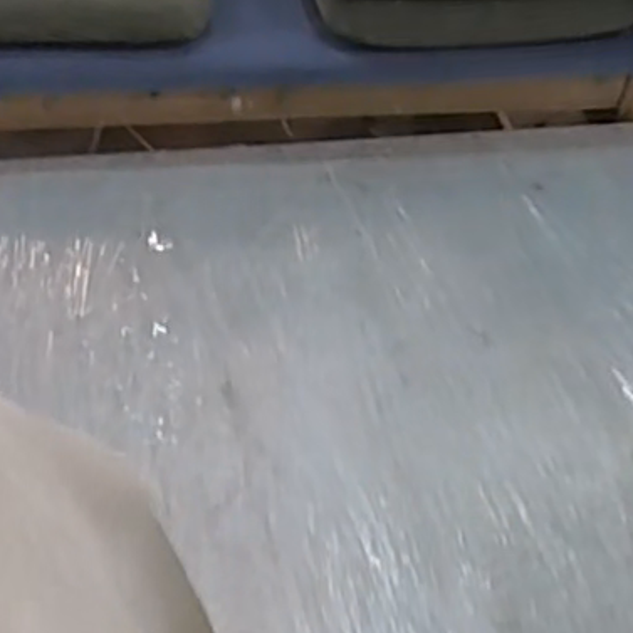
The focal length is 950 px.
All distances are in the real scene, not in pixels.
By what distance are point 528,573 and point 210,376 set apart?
37.4 cm

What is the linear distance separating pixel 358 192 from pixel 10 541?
0.869m

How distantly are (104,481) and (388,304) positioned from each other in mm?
542

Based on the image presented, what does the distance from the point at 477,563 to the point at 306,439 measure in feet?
0.674

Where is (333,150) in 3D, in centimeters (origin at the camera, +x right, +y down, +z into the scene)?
(2.3, -23.1, 130.8)

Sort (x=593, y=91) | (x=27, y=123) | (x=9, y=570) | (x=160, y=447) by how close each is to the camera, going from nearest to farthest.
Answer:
(x=9, y=570) → (x=160, y=447) → (x=27, y=123) → (x=593, y=91)

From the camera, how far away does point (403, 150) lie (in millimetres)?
1319

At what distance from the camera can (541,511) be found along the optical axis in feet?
3.139

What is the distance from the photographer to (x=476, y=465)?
3.245 ft

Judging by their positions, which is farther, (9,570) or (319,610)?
(319,610)

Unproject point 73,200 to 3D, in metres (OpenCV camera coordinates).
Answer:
(-0.313, -0.149, 1.201)

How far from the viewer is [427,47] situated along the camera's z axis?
128.6cm

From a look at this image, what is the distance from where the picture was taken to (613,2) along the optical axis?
1264 mm

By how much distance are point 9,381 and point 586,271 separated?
0.699 meters

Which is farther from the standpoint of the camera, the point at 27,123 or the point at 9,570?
the point at 27,123

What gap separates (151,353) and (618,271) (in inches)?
22.82

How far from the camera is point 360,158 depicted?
4.276ft

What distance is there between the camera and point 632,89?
139.2 centimetres

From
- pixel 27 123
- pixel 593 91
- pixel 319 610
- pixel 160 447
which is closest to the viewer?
pixel 319 610

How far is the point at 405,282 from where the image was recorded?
1160 mm

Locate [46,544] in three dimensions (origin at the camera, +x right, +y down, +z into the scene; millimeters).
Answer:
(-143, 120, 505)

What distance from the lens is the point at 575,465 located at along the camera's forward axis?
1.003 meters

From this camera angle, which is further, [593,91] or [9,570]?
[593,91]
